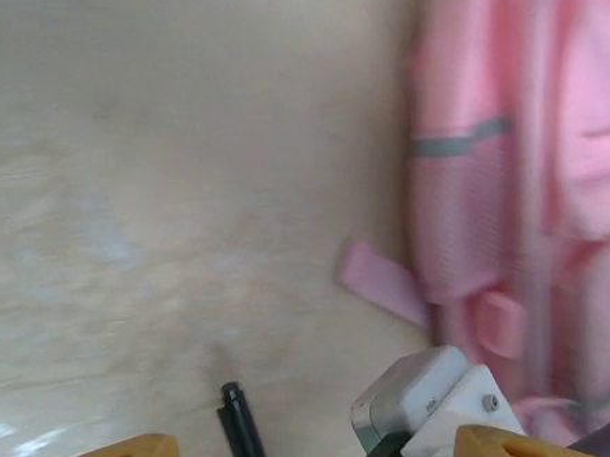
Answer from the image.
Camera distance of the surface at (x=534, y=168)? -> 278 mm.
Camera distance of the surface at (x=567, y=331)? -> 312 mm.
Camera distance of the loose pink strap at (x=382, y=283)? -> 303 mm.
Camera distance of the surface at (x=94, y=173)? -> 205 mm.
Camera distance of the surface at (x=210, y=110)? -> 235 mm.
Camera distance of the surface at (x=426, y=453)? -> 142 mm.
